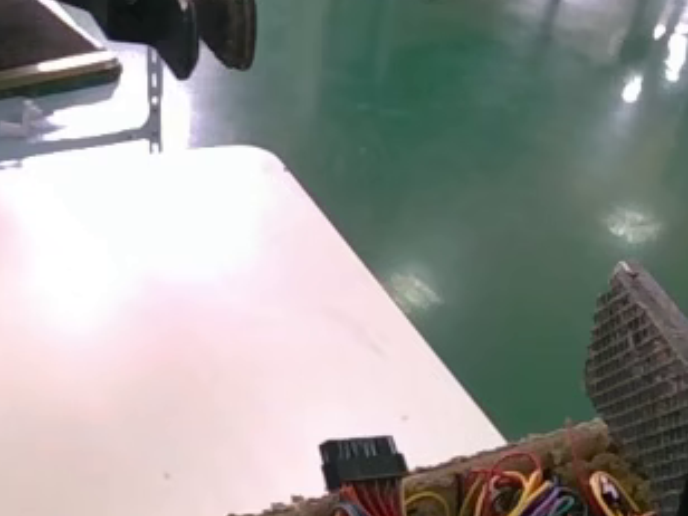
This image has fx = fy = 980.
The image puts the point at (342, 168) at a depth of 2.28 m.
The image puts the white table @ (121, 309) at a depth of 0.83 m.
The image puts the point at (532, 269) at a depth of 2.02 m.
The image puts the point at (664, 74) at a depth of 2.84 m.
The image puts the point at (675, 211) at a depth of 2.26 m.
